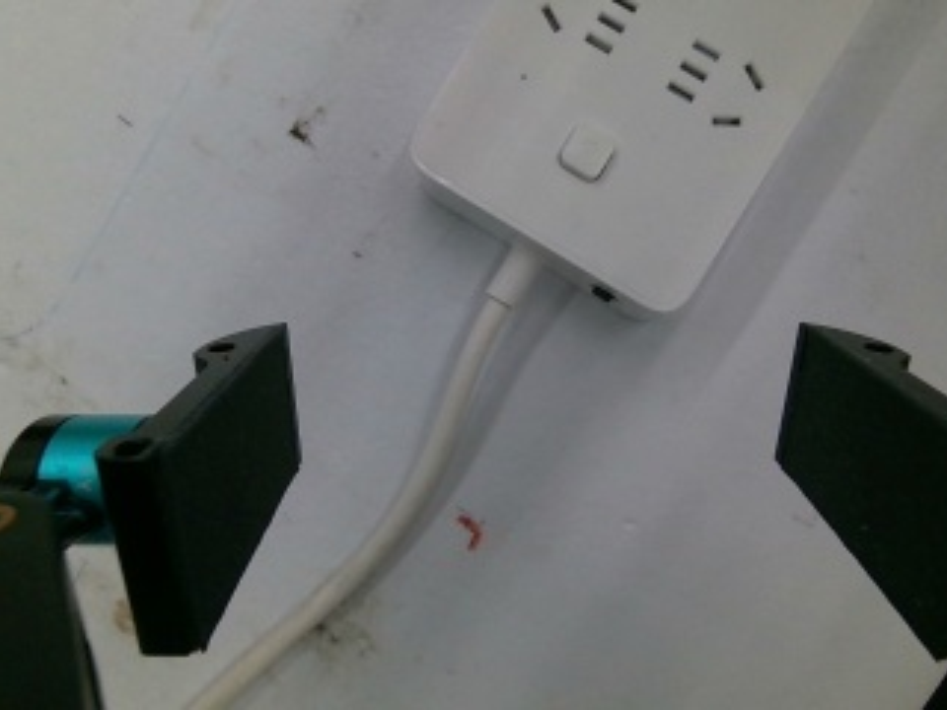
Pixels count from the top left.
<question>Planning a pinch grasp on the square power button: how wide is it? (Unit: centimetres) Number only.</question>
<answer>1.2</answer>
